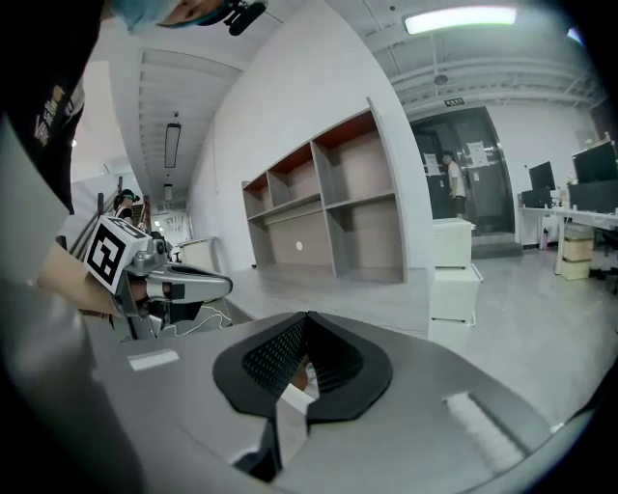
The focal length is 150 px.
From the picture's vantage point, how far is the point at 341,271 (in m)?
0.575

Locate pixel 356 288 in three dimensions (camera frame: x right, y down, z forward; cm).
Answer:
(14.5, 14.1, 42.6)

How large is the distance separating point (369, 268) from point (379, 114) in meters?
0.588

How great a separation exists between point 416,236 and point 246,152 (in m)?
1.276

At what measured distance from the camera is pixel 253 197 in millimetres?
945

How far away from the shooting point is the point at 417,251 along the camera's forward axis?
0.448m

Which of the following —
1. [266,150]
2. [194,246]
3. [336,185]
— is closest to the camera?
[336,185]

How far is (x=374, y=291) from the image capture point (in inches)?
14.87

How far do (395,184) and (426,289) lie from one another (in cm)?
29.6

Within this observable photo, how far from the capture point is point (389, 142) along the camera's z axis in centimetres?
42.6

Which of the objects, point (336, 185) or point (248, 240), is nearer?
point (336, 185)

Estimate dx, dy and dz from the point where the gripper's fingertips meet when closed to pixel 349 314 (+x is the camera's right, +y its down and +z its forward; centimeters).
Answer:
(9.6, 11.0, 19.7)

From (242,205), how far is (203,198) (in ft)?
5.207

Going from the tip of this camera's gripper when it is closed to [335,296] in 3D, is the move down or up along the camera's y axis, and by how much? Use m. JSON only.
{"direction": "down", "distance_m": 0.102}

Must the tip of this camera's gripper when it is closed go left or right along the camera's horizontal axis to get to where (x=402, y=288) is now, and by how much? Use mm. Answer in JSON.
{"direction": "right", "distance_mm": 261}

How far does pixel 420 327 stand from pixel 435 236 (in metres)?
0.742

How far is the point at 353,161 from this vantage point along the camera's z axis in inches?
20.98

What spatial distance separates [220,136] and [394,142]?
74.53 inches

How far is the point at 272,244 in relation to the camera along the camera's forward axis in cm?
99.1

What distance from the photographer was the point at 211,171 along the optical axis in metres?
1.655

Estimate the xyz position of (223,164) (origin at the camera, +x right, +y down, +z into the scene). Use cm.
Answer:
(-94.9, -85.9, 136.3)

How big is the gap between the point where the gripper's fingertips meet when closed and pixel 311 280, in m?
0.471

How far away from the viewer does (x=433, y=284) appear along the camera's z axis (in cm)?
41.7

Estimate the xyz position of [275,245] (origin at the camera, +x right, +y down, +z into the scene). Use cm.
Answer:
(-22.9, 2.3, 97.2)

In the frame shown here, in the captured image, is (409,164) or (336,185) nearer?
(409,164)

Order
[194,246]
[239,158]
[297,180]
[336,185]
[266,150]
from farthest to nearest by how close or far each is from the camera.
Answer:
[194,246] → [239,158] → [266,150] → [297,180] → [336,185]

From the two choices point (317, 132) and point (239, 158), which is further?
point (239, 158)
